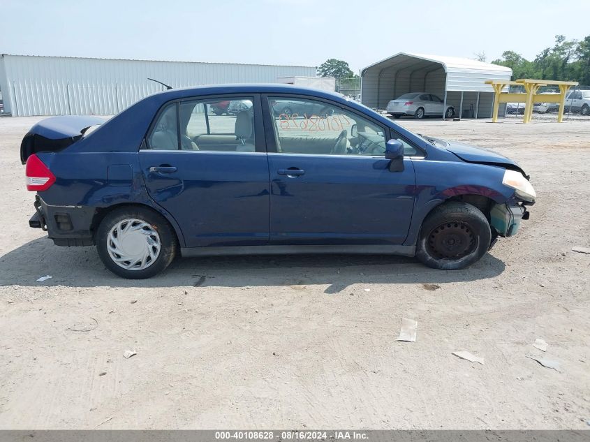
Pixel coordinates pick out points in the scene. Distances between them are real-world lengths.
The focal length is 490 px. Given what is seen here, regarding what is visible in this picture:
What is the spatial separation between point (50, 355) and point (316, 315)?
1951 millimetres

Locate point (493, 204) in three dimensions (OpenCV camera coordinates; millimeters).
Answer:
(1988, -167, 4848)

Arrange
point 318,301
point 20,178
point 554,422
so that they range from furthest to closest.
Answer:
1. point 20,178
2. point 318,301
3. point 554,422

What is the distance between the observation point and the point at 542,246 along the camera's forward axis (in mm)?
5605

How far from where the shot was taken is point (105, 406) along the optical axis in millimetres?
2822

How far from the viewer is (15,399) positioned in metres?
2.88

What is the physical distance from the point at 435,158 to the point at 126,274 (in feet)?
10.2

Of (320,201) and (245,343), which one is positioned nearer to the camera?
(245,343)

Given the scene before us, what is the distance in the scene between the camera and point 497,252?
5.40 m

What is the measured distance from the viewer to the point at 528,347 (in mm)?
3453

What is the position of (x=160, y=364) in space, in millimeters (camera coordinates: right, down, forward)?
(-898, 963, 3250)

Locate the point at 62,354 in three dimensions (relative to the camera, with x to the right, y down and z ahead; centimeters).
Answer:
(-162, 93, 337)

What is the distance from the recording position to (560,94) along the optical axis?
89.8ft

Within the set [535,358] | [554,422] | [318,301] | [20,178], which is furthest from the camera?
[20,178]

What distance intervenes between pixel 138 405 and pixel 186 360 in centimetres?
51

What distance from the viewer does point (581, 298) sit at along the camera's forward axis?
14.0ft

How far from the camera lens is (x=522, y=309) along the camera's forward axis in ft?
13.2

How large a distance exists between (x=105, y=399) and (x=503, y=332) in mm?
2817

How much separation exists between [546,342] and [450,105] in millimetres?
31523

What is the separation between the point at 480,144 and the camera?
1569 cm

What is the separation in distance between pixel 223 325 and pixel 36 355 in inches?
51.2

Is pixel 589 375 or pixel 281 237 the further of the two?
pixel 281 237
